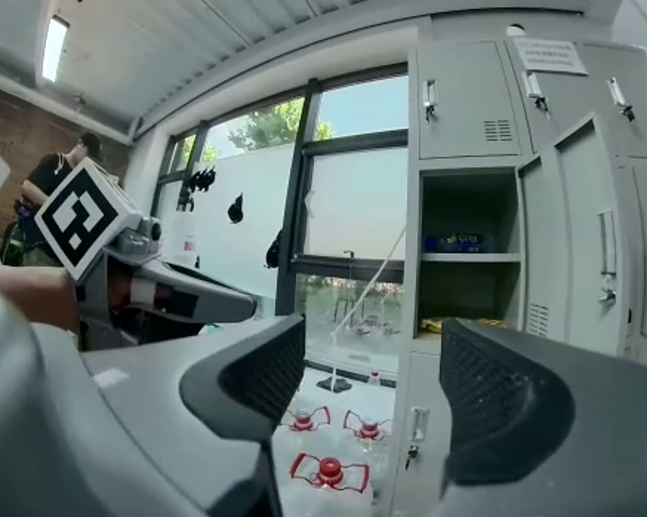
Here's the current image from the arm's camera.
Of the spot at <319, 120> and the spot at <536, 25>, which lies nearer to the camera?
the spot at <536, 25>
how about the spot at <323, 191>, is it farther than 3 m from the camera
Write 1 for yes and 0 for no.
0
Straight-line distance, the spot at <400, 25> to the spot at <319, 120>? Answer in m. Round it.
0.9 m
